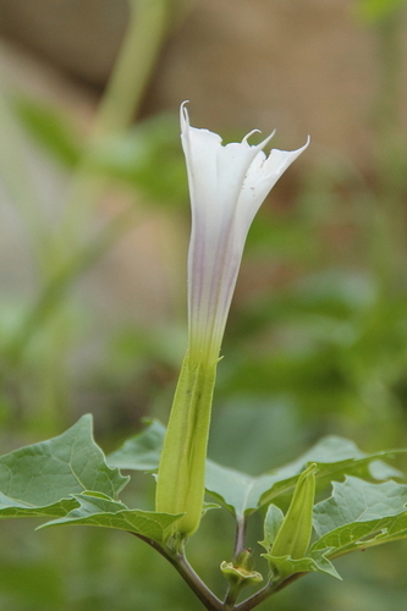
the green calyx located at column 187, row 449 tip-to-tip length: 36 mm
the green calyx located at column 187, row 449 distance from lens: 237 mm
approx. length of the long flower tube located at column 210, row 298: 78 mm
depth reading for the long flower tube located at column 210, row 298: 242 mm
